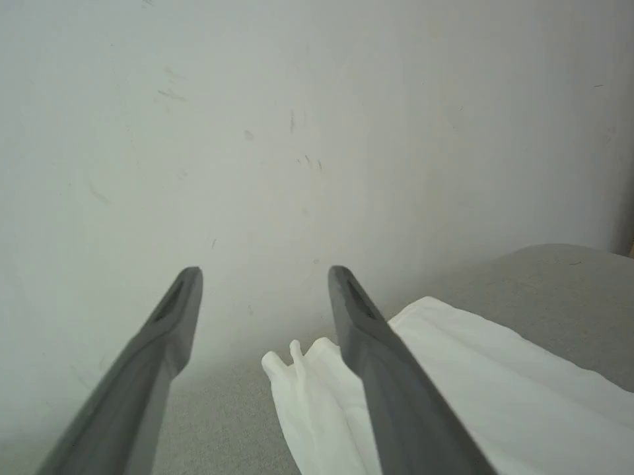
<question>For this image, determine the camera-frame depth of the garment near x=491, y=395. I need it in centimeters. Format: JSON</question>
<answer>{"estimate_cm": 30.7}</answer>
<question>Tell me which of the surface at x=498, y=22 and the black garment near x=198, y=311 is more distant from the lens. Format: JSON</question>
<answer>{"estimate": null}</answer>
